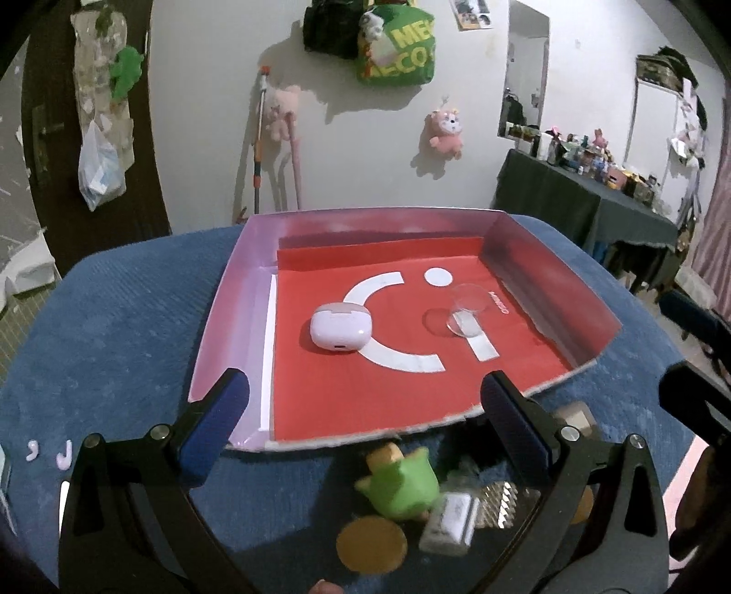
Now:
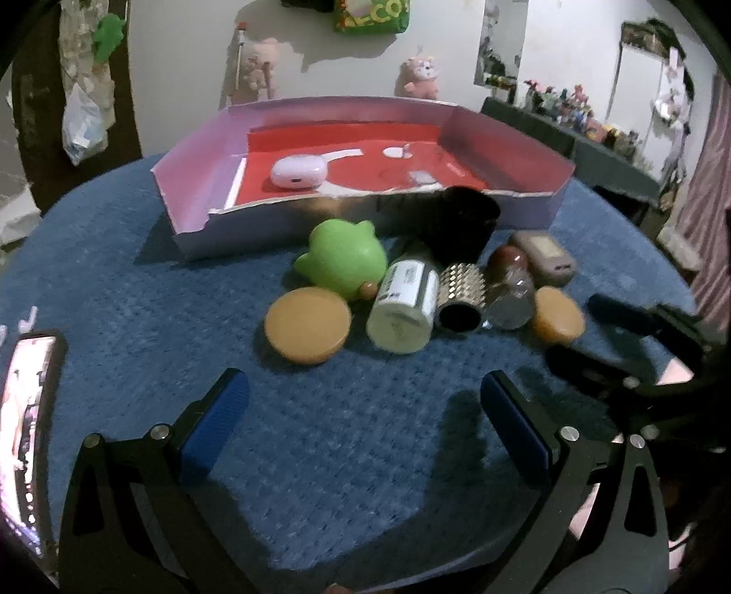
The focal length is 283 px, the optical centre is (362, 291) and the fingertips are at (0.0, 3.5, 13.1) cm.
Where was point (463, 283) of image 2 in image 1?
[499, 506]
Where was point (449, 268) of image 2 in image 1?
[490, 488]
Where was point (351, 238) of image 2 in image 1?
[410, 478]
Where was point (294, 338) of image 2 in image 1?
[363, 563]
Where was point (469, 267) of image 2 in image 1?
[505, 489]
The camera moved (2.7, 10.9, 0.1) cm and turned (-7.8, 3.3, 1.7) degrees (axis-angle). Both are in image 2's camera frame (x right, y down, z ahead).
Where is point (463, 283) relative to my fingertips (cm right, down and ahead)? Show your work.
Same point in image 1: (499, 506)
Lens distortion: too large to triangulate
Depth by eye ~ 13.4 cm
Right of the camera ~ 5.0 cm
Down from the camera ~ -0.4 cm
Offset = (right, down, depth) - fingertips = (5.0, -0.4, 13.4) - (0.0, 3.5, 13.1) = (5.0, -3.9, 0.3) cm
Is that point where the fingertips would close? no
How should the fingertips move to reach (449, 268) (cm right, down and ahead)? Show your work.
Same point in image 1: (490, 488)
Lens distortion: too large to triangulate
Depth by eye ~ 14.4 cm
Right of the camera ~ 4.6 cm
Down from the camera ~ -1.2 cm
Offset = (right, down, depth) - fingertips = (4.6, -1.2, 14.4) - (0.0, 3.5, 13.1) = (4.6, -4.7, 1.3) cm
Is that point where the fingertips would close? no
